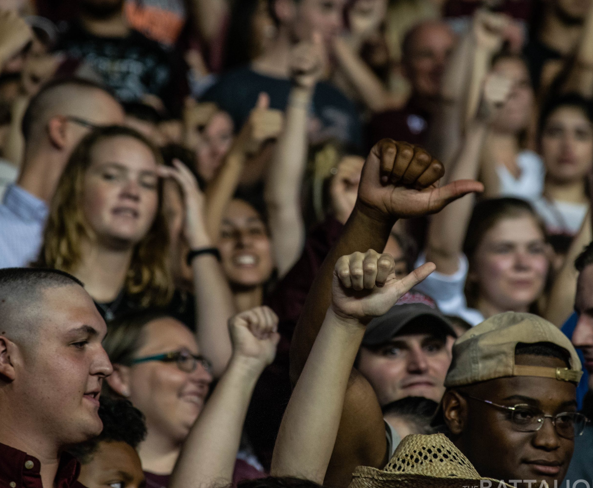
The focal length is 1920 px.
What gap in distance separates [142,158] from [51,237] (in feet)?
2.06

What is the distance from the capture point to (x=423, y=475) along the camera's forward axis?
14.4ft

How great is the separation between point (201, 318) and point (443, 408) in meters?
2.57

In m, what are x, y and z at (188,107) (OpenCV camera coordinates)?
(-0.65, -0.82, 11.56)

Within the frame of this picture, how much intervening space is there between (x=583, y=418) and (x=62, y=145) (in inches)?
162

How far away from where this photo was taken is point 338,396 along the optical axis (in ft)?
15.5

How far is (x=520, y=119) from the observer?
1230 cm

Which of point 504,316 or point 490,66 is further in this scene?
point 490,66

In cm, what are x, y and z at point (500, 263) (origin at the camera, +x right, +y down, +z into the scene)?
(94, 9, 892)

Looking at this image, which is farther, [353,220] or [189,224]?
[189,224]

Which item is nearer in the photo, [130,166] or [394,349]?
[394,349]

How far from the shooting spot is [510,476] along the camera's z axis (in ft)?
17.7

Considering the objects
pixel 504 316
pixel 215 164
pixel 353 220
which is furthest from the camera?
pixel 215 164

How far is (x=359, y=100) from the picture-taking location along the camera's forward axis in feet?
46.4

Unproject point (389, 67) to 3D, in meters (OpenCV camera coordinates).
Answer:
(0.72, -1.36, 14.85)

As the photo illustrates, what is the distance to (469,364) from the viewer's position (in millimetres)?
5687

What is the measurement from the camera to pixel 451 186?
187 inches

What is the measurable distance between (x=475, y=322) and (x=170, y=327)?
6.03ft

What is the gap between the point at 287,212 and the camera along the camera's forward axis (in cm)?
997

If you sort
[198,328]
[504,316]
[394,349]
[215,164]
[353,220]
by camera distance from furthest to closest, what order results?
[215,164], [198,328], [394,349], [504,316], [353,220]

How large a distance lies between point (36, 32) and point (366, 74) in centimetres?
384

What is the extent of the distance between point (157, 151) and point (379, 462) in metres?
3.96

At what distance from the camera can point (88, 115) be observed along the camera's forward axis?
9.30 m
